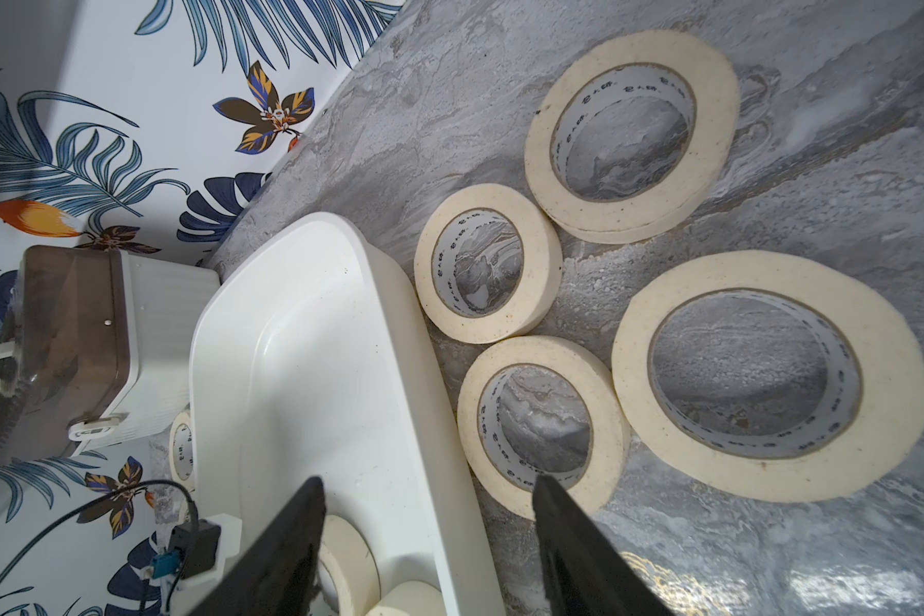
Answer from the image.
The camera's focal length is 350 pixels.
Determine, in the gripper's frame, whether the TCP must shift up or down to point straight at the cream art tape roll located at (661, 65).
up

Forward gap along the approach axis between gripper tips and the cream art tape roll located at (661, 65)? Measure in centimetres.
roughly 17.8 centimetres

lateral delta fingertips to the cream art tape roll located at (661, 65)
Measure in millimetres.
134 millimetres right

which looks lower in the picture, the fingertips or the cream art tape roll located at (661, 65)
the fingertips

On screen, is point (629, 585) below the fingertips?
yes

